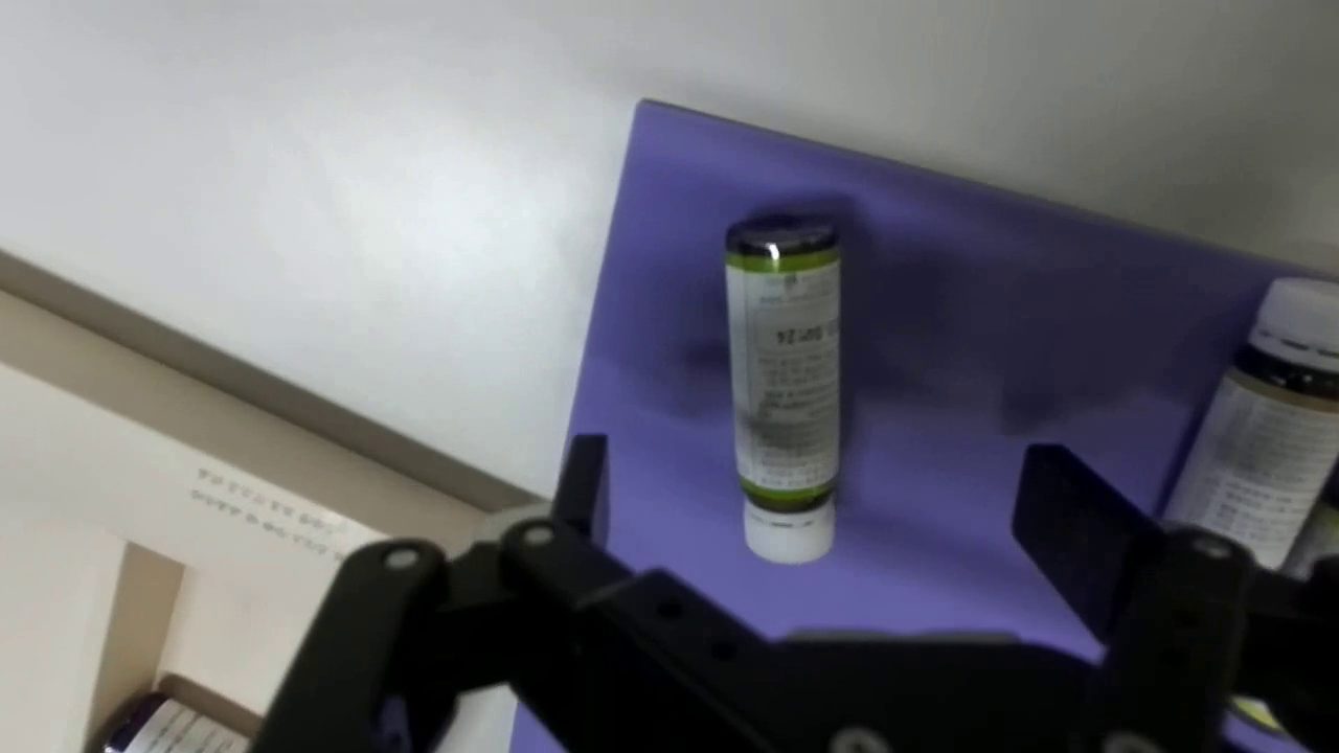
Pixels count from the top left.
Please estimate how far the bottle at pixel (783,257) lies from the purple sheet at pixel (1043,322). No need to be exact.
7 cm

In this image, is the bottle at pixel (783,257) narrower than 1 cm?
No

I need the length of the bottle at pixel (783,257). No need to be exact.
9 cm

